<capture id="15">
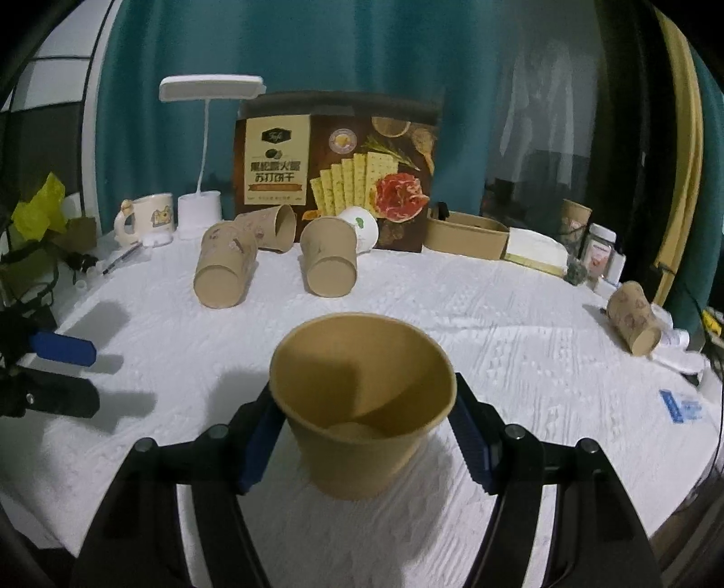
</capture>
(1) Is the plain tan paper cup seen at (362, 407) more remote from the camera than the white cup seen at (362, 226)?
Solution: Nope.
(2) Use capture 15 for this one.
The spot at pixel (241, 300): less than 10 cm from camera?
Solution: Nope.
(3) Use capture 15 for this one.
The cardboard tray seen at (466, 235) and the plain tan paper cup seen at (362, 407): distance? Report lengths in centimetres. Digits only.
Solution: 39.3
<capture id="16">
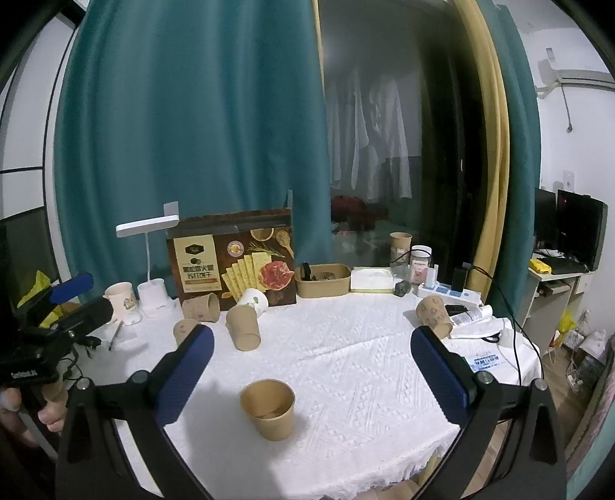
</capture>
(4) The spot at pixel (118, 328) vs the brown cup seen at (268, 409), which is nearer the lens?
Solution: brown cup seen at (268, 409)
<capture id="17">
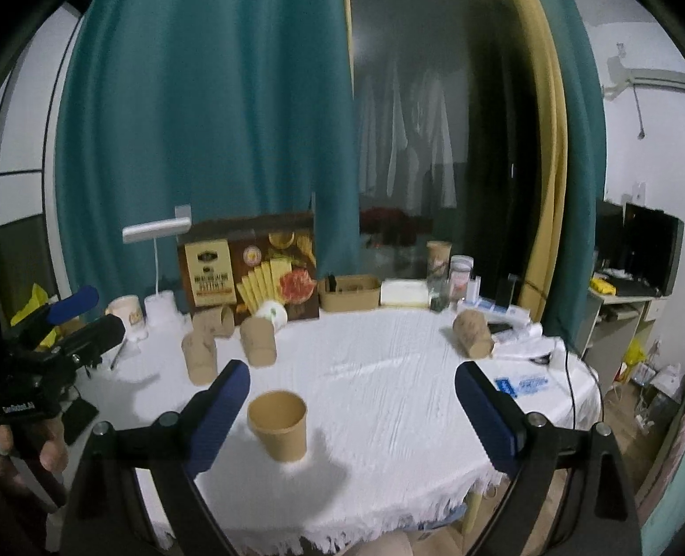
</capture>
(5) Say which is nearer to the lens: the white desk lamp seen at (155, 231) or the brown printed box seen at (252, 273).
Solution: white desk lamp
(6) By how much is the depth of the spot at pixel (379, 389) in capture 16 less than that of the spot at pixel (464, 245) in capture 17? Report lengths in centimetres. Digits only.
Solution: 94.9
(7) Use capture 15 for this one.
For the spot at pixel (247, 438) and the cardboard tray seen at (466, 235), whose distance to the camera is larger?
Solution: cardboard tray seen at (466, 235)
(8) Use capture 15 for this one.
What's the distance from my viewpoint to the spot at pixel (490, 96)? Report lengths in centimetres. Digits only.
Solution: 36.8
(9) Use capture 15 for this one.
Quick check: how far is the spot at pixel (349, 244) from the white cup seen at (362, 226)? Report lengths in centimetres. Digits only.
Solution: 8.4
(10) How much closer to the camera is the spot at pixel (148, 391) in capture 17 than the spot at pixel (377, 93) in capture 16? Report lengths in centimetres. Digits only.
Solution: 72.8
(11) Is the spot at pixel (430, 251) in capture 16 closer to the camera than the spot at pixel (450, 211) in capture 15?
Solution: Nope.
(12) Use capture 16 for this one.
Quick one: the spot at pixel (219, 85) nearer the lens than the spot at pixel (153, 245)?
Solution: Yep.
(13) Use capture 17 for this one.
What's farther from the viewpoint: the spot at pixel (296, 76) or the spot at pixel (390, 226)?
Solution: spot at pixel (390, 226)
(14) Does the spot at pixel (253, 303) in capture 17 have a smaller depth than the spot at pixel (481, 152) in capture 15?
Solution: Nope.
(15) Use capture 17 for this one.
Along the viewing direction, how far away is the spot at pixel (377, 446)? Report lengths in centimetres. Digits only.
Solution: 30.6
